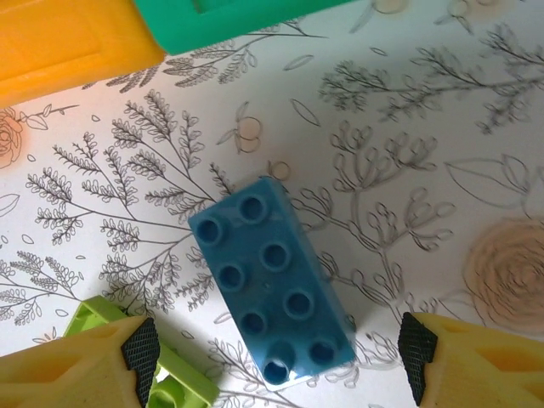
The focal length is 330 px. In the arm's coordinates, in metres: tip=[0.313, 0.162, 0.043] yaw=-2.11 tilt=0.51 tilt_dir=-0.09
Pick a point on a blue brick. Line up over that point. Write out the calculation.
Blue brick: pixel (272, 281)
Going straight down, the gripper lands at: (286, 318)
Gap right in the image ≈ -0.004 m
Gap up in the image ≈ 0.011 m
Image right, in the arm's axes = (cos(yaw), sin(yaw)) = (cos(-2.11), sin(-2.11)) = (-0.513, -0.858)
Image up, in the arm's axes = (-sin(yaw), cos(yaw)) = (0.858, -0.513)
Move = gap right × image right + gap up × image up = -0.004 × (-0.513, -0.858) + 0.011 × (0.858, -0.513) = (0.011, -0.002) m
Target = tip + move = (0.313, 0.162) + (0.011, -0.002) = (0.324, 0.160) m
Distance to move = √(0.011² + (-0.002)²) = 0.011 m
Lined up before the move (within 0.02 m)? 0.011 < 0.02, so yes
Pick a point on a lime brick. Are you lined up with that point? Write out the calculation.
Lime brick: pixel (174, 377)
Going straight down, the gripper lands at: (286, 318)
Gap right in the image ≈ -0.045 m
Gap up in the image ≈ -0.028 m
Image right, in the arm's axes = (cos(yaw), sin(yaw)) = (cos(-2.11), sin(-2.11)) = (-0.513, -0.858)
Image up, in the arm's axes = (-sin(yaw), cos(yaw)) = (0.858, -0.513)
Move = gap right × image right + gap up × image up = -0.045 × (-0.513, -0.858) + (-0.028) × (0.858, -0.513) = (-0.001, 0.053) m
Target = tip + move = (0.313, 0.162) + (-0.001, 0.053) = (0.312, 0.215) m
Distance to move = √((-0.001)² + 0.053²) = 0.053 m
Lined up (within 0.02 m)? 0.053 ≥ 0.02, so no
